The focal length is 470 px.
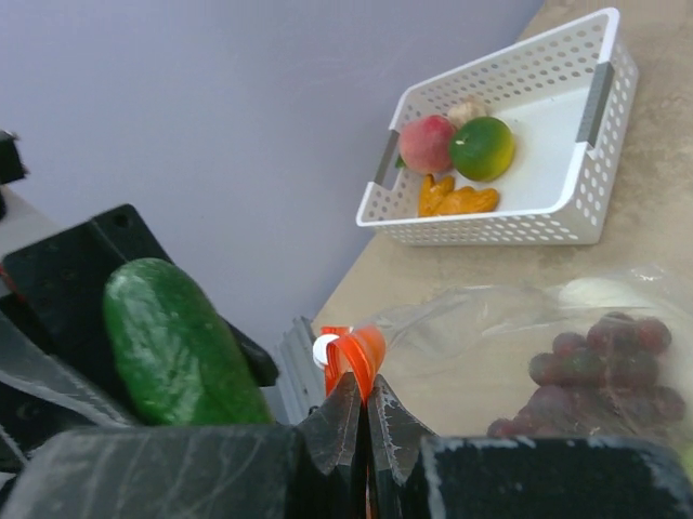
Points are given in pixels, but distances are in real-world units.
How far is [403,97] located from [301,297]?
13.49 inches

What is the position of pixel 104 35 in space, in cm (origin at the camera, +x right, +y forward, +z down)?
(-26.0, 51.9, -24.2)

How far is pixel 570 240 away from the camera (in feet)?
1.395

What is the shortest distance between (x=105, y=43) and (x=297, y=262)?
14.44 inches

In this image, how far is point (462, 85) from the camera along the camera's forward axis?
581mm

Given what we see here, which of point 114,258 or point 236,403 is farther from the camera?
point 114,258

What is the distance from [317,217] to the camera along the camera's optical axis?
0.704 metres

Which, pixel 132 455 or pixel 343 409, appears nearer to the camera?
pixel 132 455

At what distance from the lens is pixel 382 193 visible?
61.6 cm

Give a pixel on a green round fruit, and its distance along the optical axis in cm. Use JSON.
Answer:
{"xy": [481, 148], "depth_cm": 52.1}

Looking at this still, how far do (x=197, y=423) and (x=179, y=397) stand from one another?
0.44 inches

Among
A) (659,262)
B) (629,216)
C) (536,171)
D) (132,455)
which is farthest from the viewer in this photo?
(536,171)

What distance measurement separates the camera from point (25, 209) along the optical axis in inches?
9.32

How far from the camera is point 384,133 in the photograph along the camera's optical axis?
67.2 centimetres

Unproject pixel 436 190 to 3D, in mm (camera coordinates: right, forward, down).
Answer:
(116, 598, -88)

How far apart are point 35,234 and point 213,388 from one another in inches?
5.22

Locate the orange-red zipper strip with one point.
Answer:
[353,356]

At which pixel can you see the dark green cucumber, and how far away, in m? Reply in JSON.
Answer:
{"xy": [181, 346], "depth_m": 0.173}

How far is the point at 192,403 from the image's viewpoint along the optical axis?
16.6cm

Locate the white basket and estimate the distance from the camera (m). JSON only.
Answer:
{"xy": [565, 205], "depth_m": 0.365}

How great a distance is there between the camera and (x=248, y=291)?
0.727 m

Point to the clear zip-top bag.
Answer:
(553, 324)
